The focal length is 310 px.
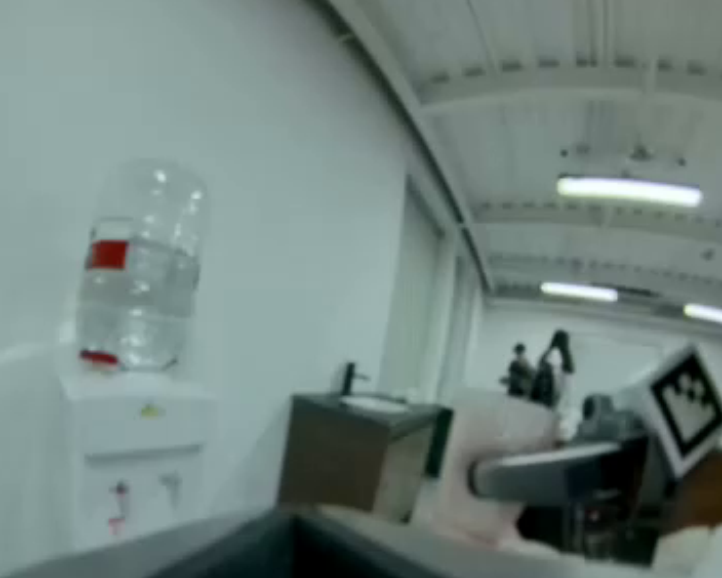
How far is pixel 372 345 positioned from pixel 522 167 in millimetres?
2816

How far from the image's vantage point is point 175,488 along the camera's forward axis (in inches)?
17.83

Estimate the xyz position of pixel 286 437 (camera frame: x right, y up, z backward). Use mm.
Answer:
(-326, -676, -1268)

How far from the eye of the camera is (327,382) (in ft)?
5.149

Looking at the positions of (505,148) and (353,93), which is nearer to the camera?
(353,93)

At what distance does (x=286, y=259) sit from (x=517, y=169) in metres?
3.258

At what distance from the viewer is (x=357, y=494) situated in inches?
42.13

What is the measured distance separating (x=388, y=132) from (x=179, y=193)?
6.783 feet

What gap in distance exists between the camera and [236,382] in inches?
40.01

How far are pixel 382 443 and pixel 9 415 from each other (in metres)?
1.170

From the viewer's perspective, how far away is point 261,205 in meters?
1.156

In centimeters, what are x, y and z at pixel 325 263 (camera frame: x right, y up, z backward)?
(-17.4, 12.9, -154.5)

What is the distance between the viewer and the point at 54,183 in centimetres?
51.3

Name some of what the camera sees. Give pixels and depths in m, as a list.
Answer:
- dispenser (126,443): 0.382 m

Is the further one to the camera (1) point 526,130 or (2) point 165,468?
(1) point 526,130

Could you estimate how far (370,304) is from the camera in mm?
2014

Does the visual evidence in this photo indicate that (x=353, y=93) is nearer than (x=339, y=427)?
No

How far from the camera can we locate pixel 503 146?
3.152 metres
